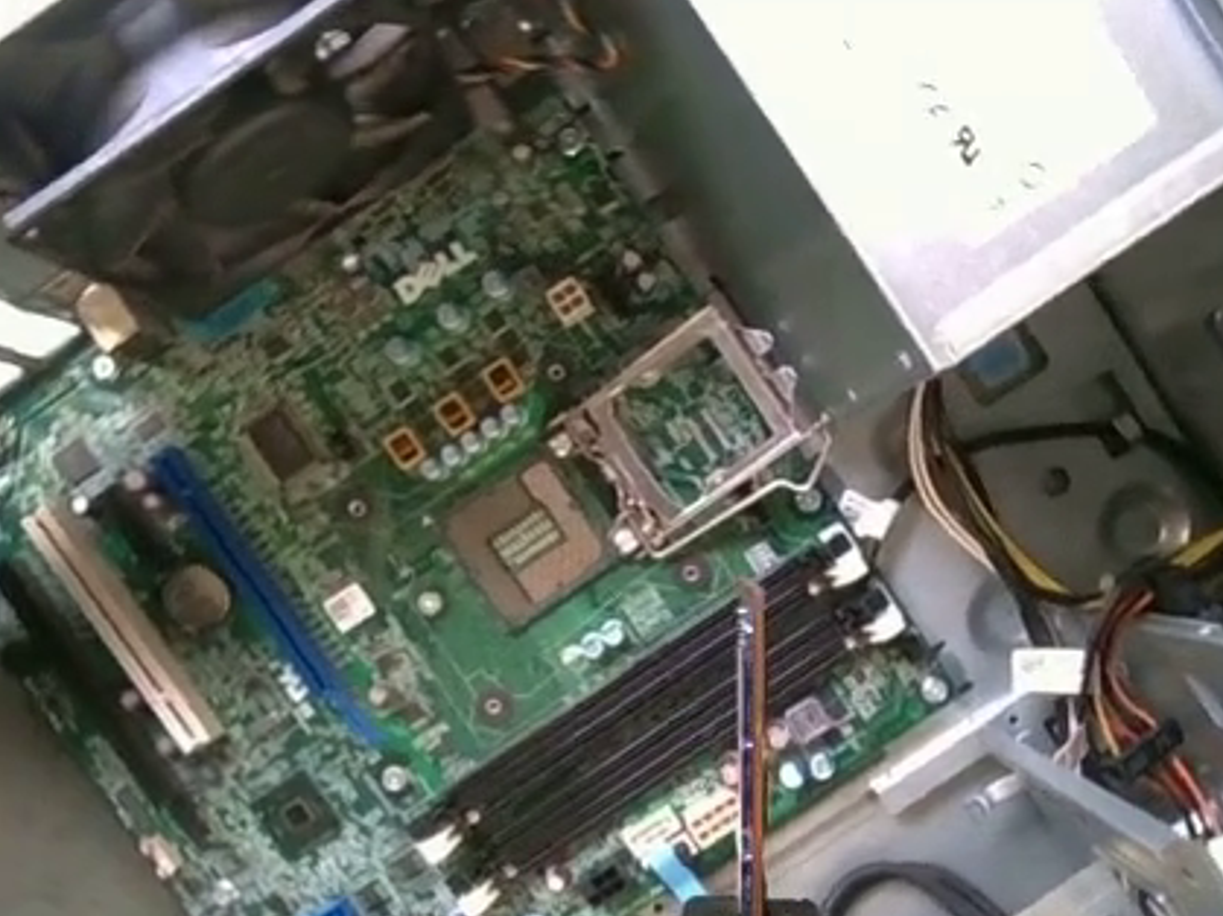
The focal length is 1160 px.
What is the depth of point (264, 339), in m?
0.35
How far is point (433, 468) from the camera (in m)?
0.35
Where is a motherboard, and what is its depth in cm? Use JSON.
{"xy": [360, 573], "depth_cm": 36.2}
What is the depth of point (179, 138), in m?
0.22
